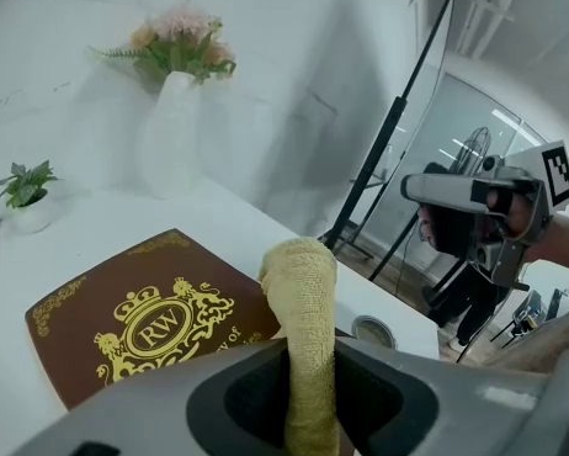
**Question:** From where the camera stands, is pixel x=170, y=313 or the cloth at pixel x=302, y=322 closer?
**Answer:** the cloth at pixel x=302, y=322

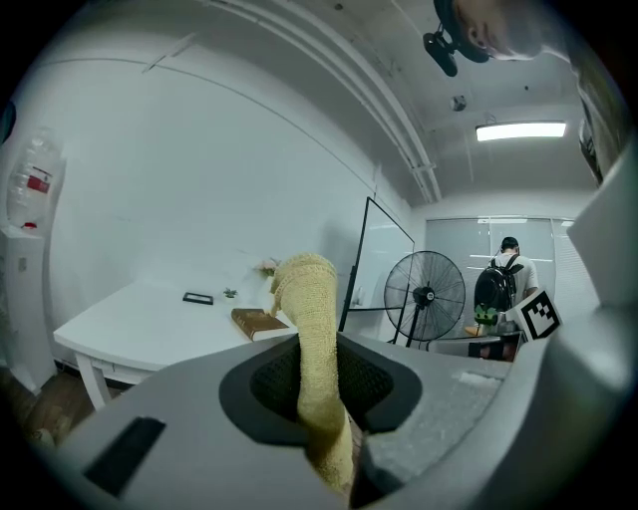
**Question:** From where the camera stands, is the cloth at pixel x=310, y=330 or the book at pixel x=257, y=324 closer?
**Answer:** the cloth

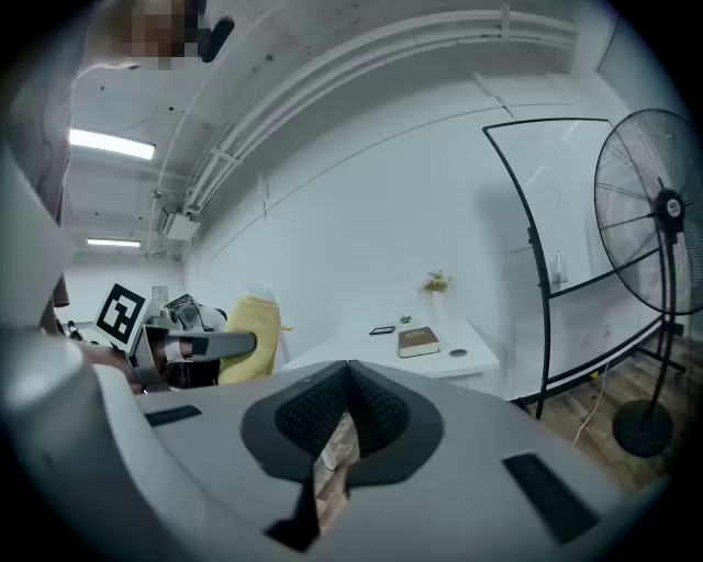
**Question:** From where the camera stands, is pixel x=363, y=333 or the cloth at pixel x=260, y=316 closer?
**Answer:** the cloth at pixel x=260, y=316

